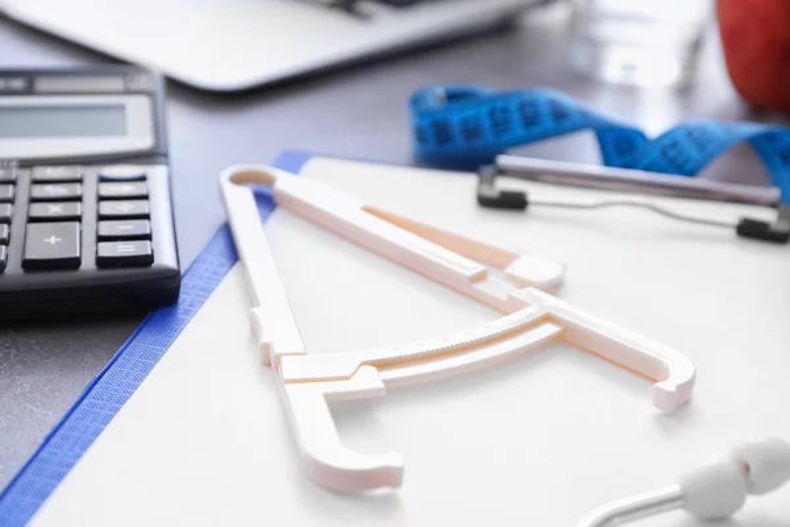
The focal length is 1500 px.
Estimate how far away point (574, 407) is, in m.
0.426
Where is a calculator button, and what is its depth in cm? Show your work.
Position in the image: (52, 245)
Edge pixels: (25, 250), (78, 240)
Size in pixels = √((78 - 25)² + (250 - 240)²) = 54 px
Actual size ≈ 1.6 cm
Depth = focal length × actual size / size in pixels = 1500 × 1.6 / 54 = 44.4 cm
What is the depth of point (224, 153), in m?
0.570
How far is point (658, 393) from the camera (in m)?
0.425
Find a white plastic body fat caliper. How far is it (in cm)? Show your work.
Position in the image: (423, 356)
Edge pixels: (249, 289), (691, 364)
Size in pixels = √((691 - 249)² + (364 - 289)²) = 448 px
Actual size ≈ 13.4 cm
Depth = focal length × actual size / size in pixels = 1500 × 13.4 / 448 = 44.9 cm
